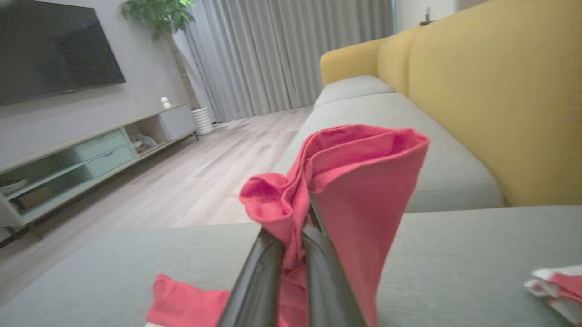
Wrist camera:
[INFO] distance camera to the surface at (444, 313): 0.20 m
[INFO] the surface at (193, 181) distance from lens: 1.71 m
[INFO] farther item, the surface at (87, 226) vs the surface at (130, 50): The surface at (130, 50)
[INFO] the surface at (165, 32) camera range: 2.76 m
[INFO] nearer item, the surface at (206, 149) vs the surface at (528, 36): The surface at (528, 36)
